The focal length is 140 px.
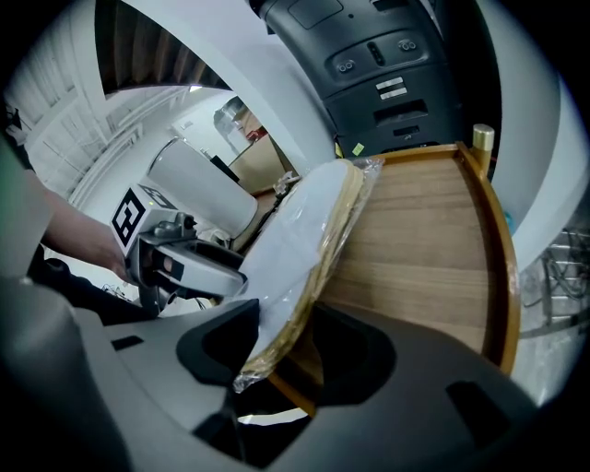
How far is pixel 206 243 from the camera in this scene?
18.2 cm

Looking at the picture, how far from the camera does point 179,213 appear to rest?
166 mm

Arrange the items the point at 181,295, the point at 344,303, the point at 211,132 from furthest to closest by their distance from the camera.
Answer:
the point at 211,132
the point at 181,295
the point at 344,303

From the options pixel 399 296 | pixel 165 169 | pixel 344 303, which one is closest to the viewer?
pixel 399 296

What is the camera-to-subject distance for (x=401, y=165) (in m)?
0.143

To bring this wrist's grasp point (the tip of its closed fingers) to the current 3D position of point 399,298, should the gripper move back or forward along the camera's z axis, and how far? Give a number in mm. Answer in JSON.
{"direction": "back", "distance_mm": 21}

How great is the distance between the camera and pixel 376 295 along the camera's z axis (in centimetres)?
9.9

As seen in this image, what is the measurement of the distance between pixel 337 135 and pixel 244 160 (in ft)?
1.733

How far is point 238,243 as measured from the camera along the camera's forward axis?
31.5 centimetres

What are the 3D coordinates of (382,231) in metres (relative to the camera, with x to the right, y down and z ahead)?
(0.092, -0.004, 0.124)

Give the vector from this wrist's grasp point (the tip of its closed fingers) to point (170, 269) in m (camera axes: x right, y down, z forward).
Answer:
(-0.117, -0.018, 0.011)

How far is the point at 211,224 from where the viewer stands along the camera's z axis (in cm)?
30.6

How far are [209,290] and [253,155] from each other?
753mm

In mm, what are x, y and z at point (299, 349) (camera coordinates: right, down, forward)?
(9, 106, 109)

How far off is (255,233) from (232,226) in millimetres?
97

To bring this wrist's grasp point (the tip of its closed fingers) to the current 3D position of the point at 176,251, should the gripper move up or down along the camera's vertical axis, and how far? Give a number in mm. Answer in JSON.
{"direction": "up", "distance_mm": 37}

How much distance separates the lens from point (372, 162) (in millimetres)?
165

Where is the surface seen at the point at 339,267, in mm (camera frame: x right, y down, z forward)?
(51, 32, 134)

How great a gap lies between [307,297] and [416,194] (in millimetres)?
151

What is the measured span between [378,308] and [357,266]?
0.042 m

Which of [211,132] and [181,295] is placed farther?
[211,132]

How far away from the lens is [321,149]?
0.682 meters

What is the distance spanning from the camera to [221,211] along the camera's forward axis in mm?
303

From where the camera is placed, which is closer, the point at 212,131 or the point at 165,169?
the point at 165,169

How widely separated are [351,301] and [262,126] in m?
1.255

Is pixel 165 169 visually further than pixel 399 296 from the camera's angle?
Yes

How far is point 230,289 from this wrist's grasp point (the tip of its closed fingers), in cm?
5.4
